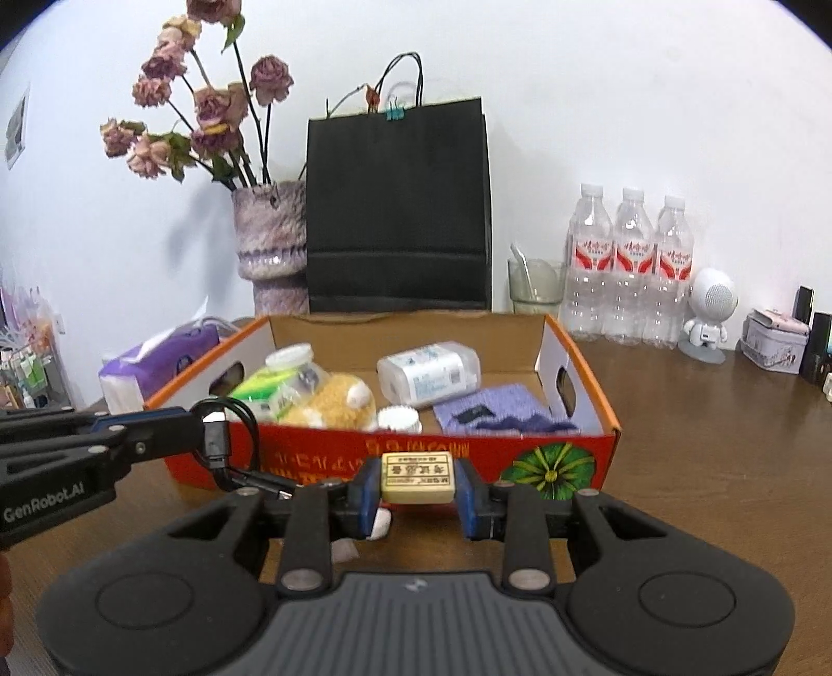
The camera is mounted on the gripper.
Would a ruler show the white printed label @ x=434, y=372 as wider than 30 mm? (Y/N)

Y

what is distance of the small beige block @ x=423, y=477 to the camera
[millimetres]

124 mm

Say which is more distant from the camera: the white printed label @ x=434, y=372 or the vase @ x=270, y=215.

The vase

I want to know how far the black bag @ x=397, y=193 is from the camera. [millimetres]

456 mm

